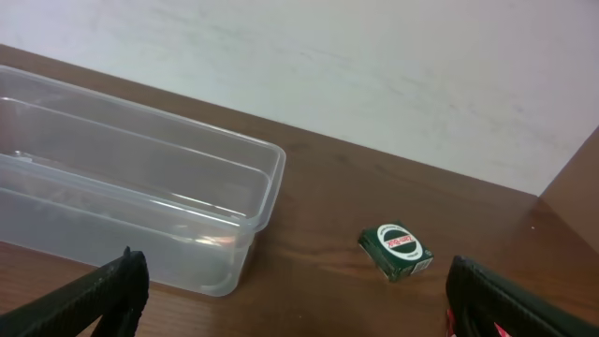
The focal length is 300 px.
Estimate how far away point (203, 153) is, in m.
0.316
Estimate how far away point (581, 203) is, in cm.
57.0
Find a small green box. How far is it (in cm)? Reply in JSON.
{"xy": [400, 256], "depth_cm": 33.5}
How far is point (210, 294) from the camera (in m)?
0.261
